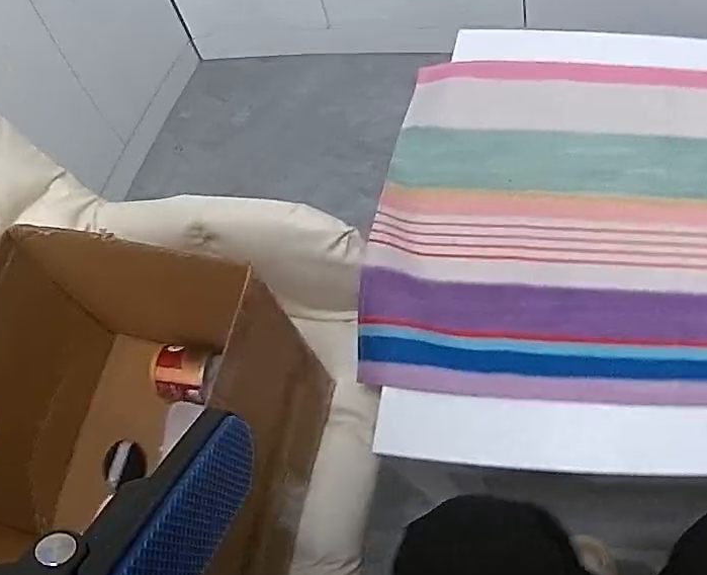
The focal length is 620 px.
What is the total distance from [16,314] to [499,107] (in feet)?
1.850

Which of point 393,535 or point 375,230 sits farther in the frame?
point 393,535

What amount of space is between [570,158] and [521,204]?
8.0cm

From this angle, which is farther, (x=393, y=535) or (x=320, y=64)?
(x=320, y=64)

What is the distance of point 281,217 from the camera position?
586 millimetres

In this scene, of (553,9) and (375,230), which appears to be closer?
(375,230)

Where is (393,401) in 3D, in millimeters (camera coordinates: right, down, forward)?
(33, 99, 541)

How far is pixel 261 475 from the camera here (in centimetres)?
46.8

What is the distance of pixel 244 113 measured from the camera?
4.781 ft

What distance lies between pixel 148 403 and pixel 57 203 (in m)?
0.241

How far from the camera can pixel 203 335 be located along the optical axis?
60.2 cm

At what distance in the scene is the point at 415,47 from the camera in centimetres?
139.5

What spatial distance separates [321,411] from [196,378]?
12.3cm

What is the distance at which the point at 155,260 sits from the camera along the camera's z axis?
0.487 metres

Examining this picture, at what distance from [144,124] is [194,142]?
14.8cm

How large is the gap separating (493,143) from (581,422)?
1.038 feet

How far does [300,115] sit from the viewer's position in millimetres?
1399

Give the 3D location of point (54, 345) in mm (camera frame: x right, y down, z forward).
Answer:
(-324, 65, 612)

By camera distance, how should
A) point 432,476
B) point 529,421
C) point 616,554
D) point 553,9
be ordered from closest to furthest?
1. point 529,421
2. point 432,476
3. point 616,554
4. point 553,9

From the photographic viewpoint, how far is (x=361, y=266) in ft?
1.943

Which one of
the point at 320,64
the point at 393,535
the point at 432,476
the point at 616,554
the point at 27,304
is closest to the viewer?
the point at 27,304

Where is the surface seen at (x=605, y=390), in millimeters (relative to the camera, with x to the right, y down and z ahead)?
(209, 90, 491)

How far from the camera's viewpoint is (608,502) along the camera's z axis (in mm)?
857
